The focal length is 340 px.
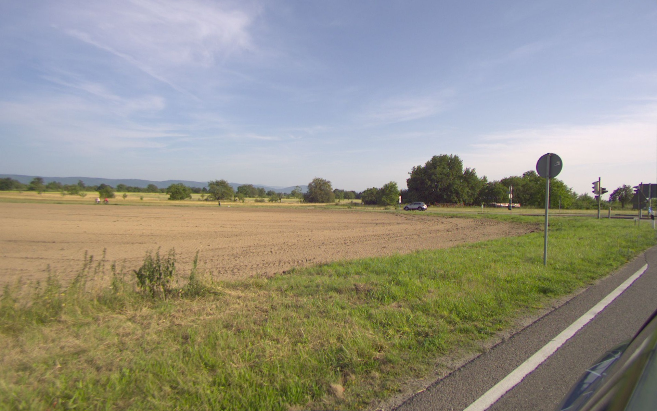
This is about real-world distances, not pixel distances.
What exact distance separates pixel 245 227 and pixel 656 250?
1968 cm

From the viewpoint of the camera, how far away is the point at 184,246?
13.9 meters

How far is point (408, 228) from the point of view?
2253 cm

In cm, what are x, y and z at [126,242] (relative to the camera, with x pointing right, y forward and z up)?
(-868, 1491, -174)

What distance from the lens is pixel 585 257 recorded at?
8.99 m

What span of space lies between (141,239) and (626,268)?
1739 centimetres

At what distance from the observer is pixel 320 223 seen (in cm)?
2689

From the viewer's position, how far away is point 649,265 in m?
8.04

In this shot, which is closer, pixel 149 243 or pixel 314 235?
pixel 149 243

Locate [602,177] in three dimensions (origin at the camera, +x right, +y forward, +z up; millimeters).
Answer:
(24965, 30516, 2085)

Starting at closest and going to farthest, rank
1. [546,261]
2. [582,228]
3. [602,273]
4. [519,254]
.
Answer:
[602,273] < [546,261] < [519,254] < [582,228]

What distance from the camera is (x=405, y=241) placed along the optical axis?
1545cm

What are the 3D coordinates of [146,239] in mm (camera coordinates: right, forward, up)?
(-8337, 15931, -1704)

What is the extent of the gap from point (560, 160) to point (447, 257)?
137 inches

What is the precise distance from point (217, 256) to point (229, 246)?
91.6 inches

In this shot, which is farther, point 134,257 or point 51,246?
point 51,246

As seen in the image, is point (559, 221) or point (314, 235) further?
point (559, 221)

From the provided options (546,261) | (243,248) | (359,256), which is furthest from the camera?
(243,248)

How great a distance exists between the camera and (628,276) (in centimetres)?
686

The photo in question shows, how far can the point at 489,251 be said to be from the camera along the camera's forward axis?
10.1m

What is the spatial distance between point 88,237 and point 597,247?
2126 cm

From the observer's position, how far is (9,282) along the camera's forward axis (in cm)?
803

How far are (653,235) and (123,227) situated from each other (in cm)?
2777
